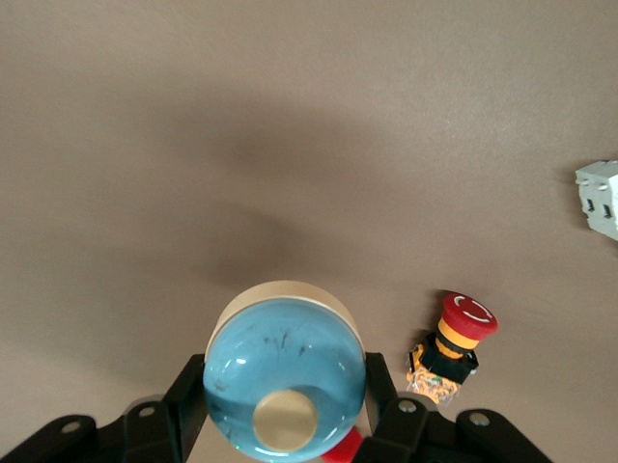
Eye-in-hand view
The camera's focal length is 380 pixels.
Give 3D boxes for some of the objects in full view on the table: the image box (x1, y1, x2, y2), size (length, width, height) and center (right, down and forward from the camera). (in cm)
1. red object: [441, 293, 498, 340], [3.4, 1.8, 3.2], [10.8, 5.6, 25.5] cm

